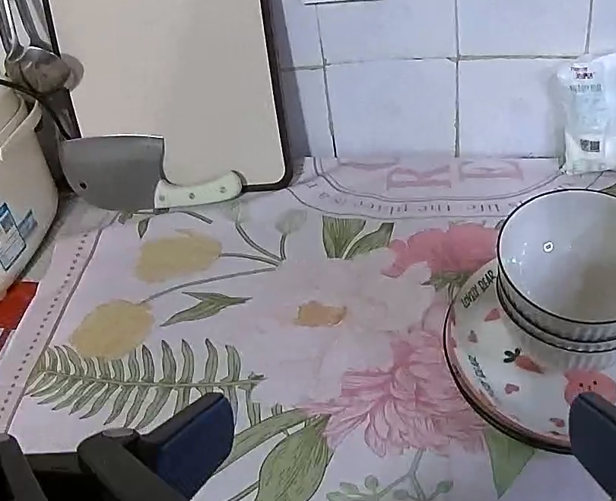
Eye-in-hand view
1. what is distance of the surface at (495, 428) to the camera
15.7 inches
2. Tell me the distance from the camera to the surface at (62, 431).
18.3 inches
3. Guess how far the surface at (309, 359) is from the lens.
19.0 inches
4. What's the range from the camera to the surface at (315, 448)?
16.4 inches
5. Give me the direct distance from the surface at (315, 448) to the surface at (210, 212).
13.3 inches
6. Give the depth of the surface at (55, 39) relative to the camera.
24.0 inches
7. how much behind the surface at (535, 212) is the surface at (210, 212)
11.0 inches
